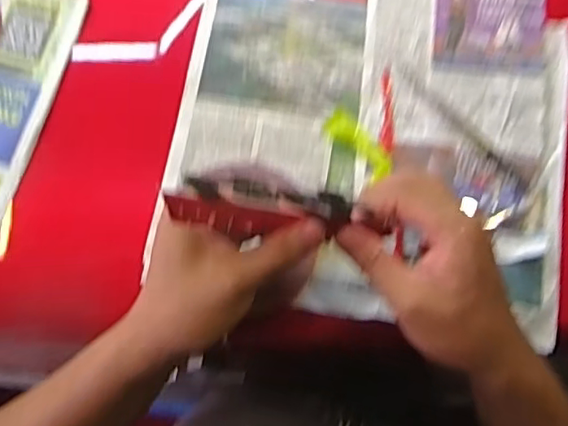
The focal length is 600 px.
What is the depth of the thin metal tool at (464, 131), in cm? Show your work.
Edge pixels: (396, 66), (529, 188)
True span across the line of sight ~ 14.8 cm
Span in pixels = sqrt((529 - 396)**2 + (188 - 66)**2) = 180 px
Distance from the camera = focal length * true span / span in pixels = 600 * 14.8 / 180 = 49.3 cm
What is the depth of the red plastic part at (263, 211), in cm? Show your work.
Edge pixels: (168, 214), (383, 224)
True span across the line of sight ~ 13.1 cm
Span in pixels = sqrt((383 - 168)**2 + (224 - 214)**2) = 215 px
Distance from the camera = focal length * true span / span in pixels = 600 * 13.1 / 215 = 36.6 cm
